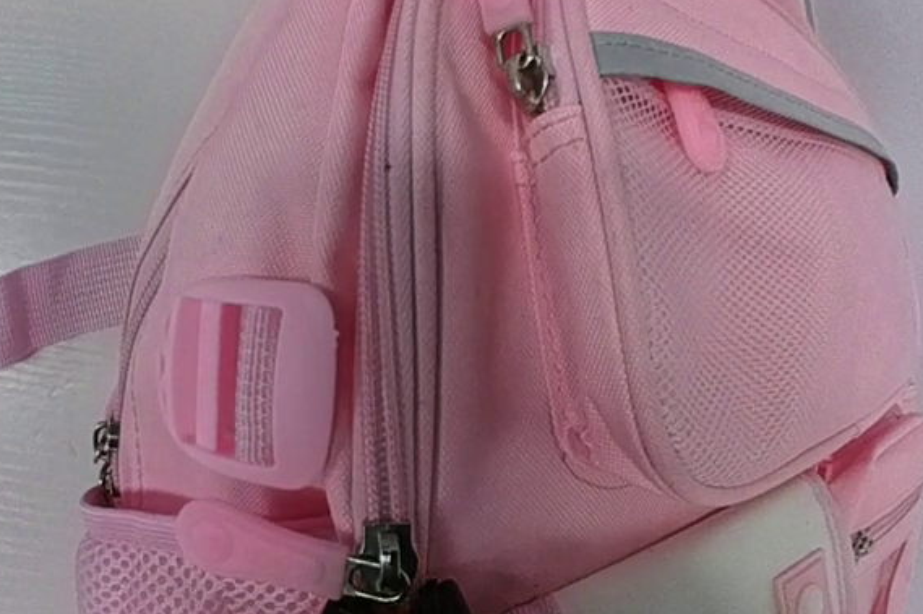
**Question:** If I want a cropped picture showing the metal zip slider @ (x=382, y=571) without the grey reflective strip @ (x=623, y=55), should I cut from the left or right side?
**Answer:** Right.

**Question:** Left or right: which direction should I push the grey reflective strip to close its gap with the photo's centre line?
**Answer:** Left.

